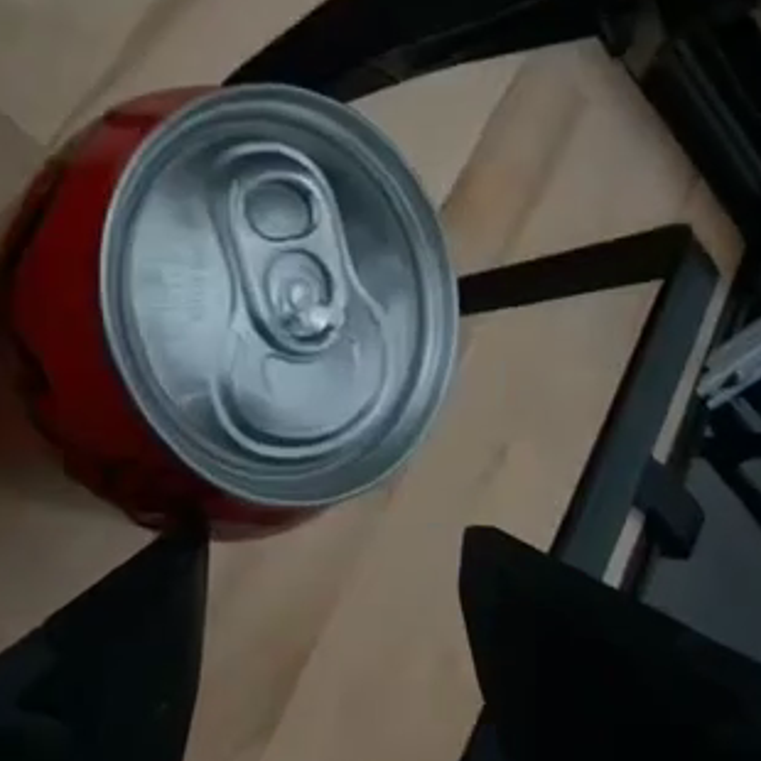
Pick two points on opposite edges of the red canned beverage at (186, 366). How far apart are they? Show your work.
Physical span ≈ 6.4 cm
Edges: (131, 517), (290, 88)
Span in the image = √((290 − 131)² + (517 − 88)²) = 458 px
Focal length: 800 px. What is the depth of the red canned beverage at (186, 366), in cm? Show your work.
Distance = focal length × physical span ÷ span in the image = 800 × 6.4 ÷ 458 = 11.2 cm
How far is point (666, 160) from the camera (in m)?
0.442
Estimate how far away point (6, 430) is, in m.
0.220
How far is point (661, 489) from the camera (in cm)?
41.9
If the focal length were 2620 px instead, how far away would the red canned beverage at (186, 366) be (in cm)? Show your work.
Distance = focal length × physical span ÷ span in the image = 2620 × 6.4 ÷ 458 = 36.6 cm
